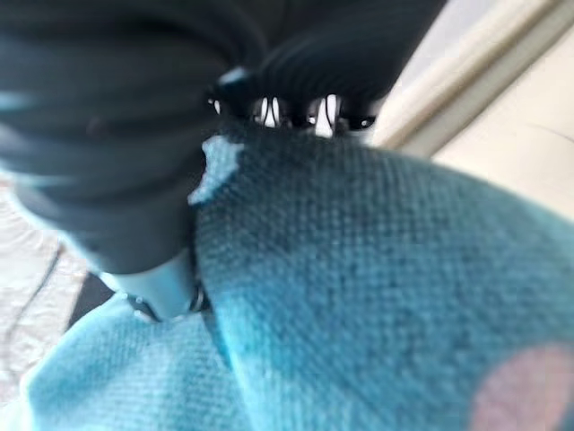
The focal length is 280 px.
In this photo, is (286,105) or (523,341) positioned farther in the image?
(286,105)

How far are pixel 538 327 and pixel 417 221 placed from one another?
3.3cm

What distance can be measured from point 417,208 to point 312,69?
4.2cm

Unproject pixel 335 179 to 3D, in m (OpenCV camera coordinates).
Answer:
(0.017, -0.013, 0.075)

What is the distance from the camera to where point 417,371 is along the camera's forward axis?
0.207 feet

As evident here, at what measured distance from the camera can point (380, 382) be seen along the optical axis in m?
0.065

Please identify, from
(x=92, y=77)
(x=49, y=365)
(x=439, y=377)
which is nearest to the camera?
(x=92, y=77)

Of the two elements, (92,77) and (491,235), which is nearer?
(92,77)

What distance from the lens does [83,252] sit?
6.6 cm

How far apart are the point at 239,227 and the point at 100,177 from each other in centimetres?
3.7

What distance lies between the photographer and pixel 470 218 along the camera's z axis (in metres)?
0.068

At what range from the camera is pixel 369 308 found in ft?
0.220

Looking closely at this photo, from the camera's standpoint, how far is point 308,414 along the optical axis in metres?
0.069

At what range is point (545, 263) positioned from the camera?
6.4 centimetres

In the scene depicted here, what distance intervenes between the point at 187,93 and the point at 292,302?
52 mm

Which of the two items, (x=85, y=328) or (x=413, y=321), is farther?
(x=85, y=328)

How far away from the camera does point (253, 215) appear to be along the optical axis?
7.9cm

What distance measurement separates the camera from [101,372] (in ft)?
0.319

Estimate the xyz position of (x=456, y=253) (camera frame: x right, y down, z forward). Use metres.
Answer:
(0.043, 0.006, 0.067)

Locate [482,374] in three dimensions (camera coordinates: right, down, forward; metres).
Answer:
(0.045, 0.031, 0.061)

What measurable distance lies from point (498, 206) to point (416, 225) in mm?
20

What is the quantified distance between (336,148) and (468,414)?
6.8 cm

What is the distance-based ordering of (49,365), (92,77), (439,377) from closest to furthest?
(92,77), (439,377), (49,365)
